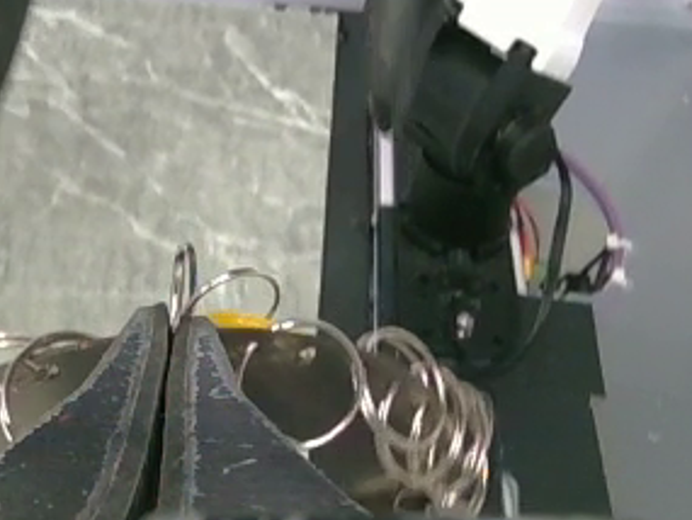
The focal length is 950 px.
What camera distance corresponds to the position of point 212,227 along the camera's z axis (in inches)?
23.51

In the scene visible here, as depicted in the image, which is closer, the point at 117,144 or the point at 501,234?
the point at 501,234

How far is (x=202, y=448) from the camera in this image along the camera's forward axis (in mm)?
91

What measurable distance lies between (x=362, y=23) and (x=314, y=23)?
41mm

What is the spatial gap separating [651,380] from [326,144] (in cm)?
25.6

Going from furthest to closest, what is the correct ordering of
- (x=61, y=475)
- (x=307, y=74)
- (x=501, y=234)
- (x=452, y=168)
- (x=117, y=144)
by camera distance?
(x=307, y=74)
(x=117, y=144)
(x=501, y=234)
(x=452, y=168)
(x=61, y=475)

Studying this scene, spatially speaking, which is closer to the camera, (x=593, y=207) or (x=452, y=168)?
(x=452, y=168)

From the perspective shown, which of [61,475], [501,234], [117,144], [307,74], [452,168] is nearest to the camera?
[61,475]

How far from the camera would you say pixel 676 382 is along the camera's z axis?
55.5 centimetres

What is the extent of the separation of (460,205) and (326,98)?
0.182 metres

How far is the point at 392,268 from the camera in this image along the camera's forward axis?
579mm

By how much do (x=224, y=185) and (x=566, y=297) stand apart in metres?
0.224

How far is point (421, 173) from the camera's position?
1.845 ft

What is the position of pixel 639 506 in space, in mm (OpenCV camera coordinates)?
(144, 122, 501)

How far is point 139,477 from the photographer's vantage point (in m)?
0.086

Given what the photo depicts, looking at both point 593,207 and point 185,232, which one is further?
point 593,207

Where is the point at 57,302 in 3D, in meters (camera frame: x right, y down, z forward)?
(-0.169, 0.025, 0.542)

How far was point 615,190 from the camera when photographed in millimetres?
657

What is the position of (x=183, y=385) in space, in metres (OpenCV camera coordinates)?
(-0.019, 0.015, 0.111)

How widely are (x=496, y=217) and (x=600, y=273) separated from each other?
81 millimetres

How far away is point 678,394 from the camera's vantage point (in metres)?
0.550

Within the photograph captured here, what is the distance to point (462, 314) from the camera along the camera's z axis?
554mm
